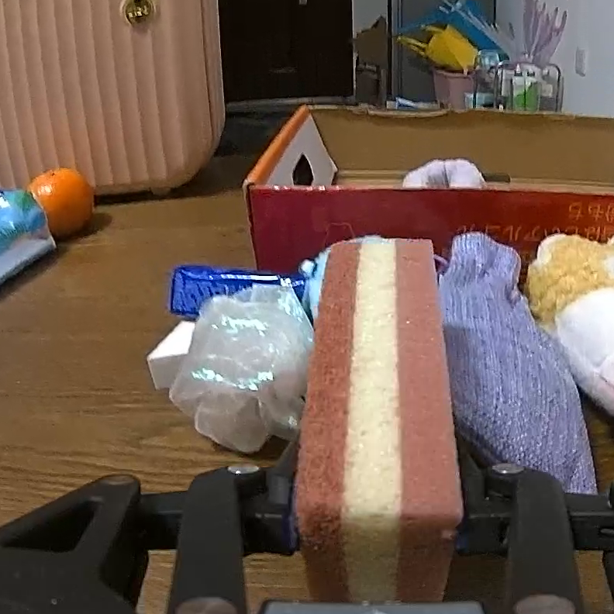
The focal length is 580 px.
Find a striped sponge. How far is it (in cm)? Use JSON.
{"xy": [376, 404], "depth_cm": 11.9}
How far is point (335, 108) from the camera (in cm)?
51.0
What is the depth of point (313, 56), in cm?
450.2
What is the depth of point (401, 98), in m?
2.965
